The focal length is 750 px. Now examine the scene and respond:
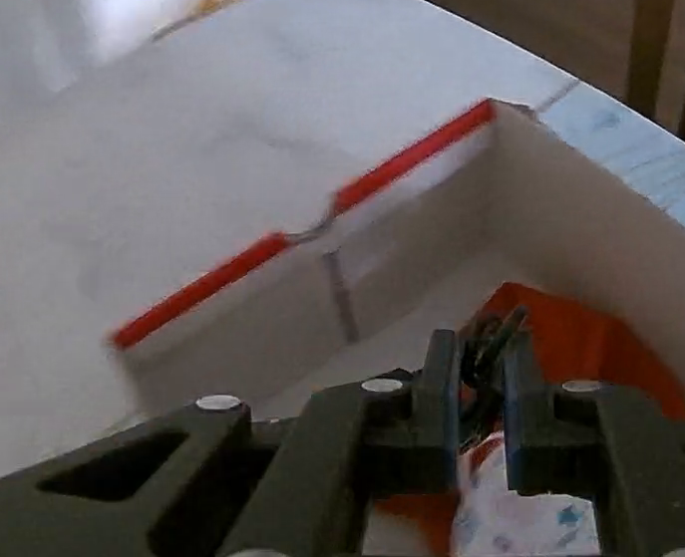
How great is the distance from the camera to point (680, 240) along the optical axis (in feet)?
0.916

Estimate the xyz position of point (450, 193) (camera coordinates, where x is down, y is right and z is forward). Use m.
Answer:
(-0.041, 0.052, 0.360)

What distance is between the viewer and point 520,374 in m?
0.115

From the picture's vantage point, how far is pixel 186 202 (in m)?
0.477

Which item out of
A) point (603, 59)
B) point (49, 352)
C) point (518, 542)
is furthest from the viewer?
point (603, 59)

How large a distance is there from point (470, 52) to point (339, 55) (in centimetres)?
9.8

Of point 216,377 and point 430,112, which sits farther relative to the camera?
point 430,112

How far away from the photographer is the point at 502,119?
0.339 m

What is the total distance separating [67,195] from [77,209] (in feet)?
0.060

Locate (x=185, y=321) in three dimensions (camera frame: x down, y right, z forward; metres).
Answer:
(0.019, -0.065, 0.306)

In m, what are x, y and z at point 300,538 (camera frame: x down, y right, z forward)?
(0.025, -0.005, 0.070)

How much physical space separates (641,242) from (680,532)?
0.260m

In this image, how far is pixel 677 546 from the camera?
0.061m

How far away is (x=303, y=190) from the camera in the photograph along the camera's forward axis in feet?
1.541

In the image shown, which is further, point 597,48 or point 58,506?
point 597,48

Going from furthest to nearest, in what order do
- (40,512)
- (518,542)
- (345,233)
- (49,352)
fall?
(49,352) → (345,233) → (518,542) → (40,512)

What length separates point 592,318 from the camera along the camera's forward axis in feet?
1.131

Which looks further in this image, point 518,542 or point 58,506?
point 518,542

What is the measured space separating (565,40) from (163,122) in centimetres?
137.6

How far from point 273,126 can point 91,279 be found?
163mm

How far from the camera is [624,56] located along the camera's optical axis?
1582 millimetres

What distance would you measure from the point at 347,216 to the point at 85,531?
26.1 cm

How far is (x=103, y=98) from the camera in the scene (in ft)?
1.820
